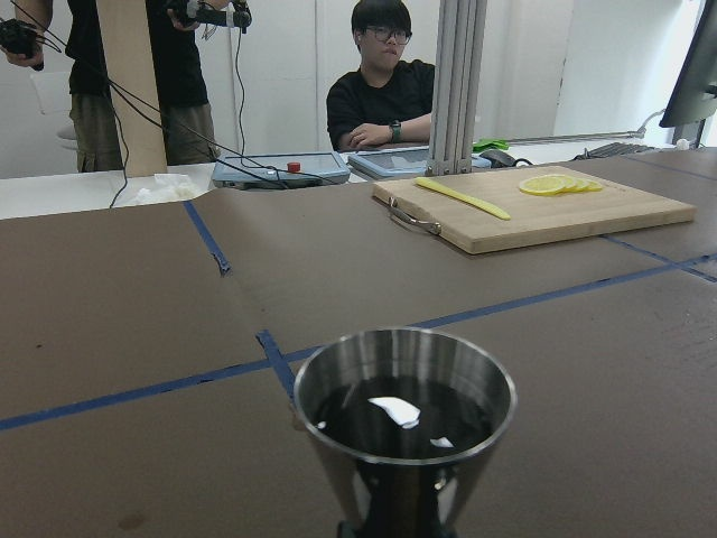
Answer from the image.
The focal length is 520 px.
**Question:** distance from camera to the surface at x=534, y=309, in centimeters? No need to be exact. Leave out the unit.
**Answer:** 42

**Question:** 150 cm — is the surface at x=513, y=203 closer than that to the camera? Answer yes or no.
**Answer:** yes

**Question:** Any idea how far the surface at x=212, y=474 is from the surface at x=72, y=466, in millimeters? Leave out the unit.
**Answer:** 71

